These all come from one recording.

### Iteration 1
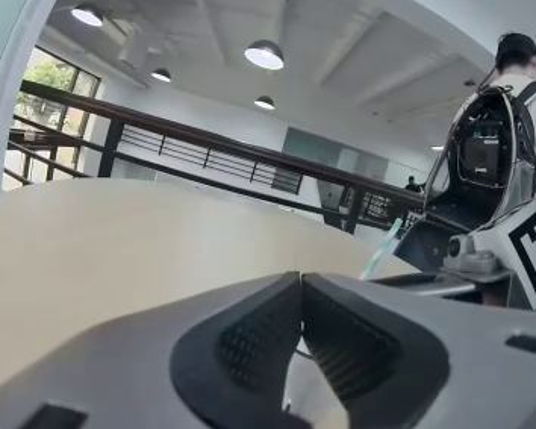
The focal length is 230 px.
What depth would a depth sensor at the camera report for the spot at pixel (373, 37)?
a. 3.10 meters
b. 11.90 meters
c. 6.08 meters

a. 3.10 meters

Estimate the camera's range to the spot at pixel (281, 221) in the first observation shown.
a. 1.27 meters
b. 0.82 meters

b. 0.82 meters


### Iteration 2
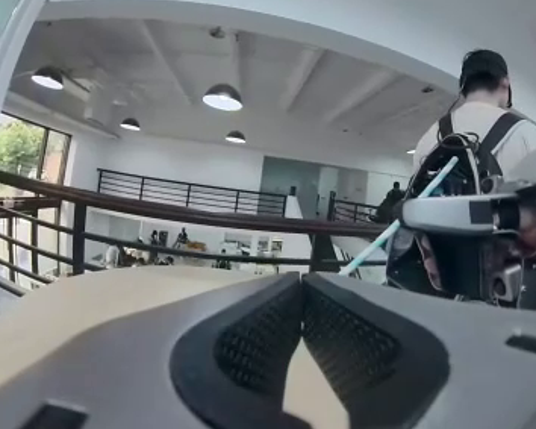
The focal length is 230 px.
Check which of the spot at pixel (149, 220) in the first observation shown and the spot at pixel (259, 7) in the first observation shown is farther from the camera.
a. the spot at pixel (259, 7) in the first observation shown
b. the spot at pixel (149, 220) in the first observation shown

a. the spot at pixel (259, 7) in the first observation shown

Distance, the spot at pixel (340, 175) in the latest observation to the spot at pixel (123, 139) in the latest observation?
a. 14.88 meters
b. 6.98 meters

b. 6.98 meters

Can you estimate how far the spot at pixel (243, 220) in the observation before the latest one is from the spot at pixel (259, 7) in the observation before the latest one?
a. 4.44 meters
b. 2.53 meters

a. 4.44 meters

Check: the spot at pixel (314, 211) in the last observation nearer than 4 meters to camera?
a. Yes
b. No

b. No

